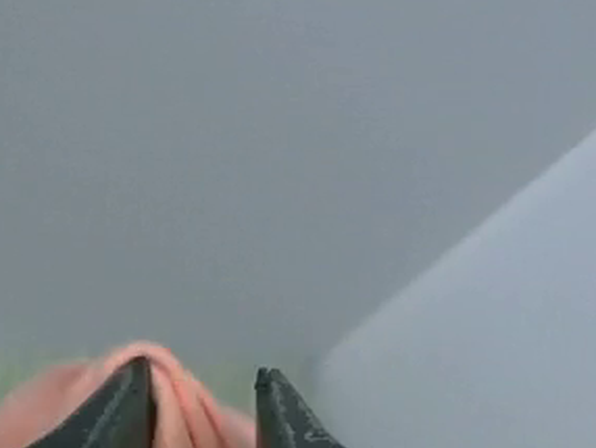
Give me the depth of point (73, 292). Approximately 0.705 m.
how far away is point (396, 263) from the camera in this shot 0.923 m.
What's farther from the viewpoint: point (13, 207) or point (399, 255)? Point (399, 255) is deeper.
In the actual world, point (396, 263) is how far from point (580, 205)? About 0.199 m apart.
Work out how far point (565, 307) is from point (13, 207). The distance is about 0.556 m.
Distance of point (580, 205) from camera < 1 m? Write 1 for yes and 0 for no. 1
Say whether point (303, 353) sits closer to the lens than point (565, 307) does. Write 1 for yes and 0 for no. 0
